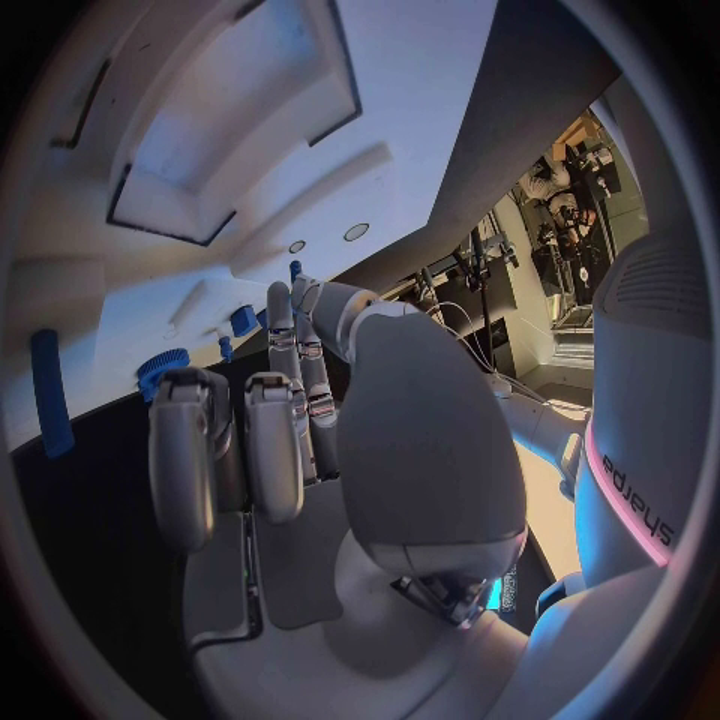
By my estimate, the spot at pixel [231, 225] is 8.1 centimeters from the camera.
The camera sees the spot at pixel [437, 227] at a depth of 26.7 centimeters.
In terms of distance to the camera, between the spot at pixel [332, 236] and the spot at pixel [476, 297] the larger belongs to the spot at pixel [476, 297].
